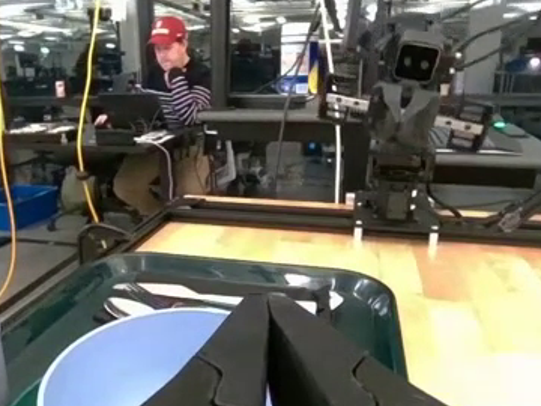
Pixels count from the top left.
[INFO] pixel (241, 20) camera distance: 1227mm
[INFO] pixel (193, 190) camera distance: 2357mm
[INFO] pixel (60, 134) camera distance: 2017mm
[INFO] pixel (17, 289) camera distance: 2343mm
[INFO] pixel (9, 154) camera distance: 2088mm
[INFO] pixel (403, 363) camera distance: 405mm
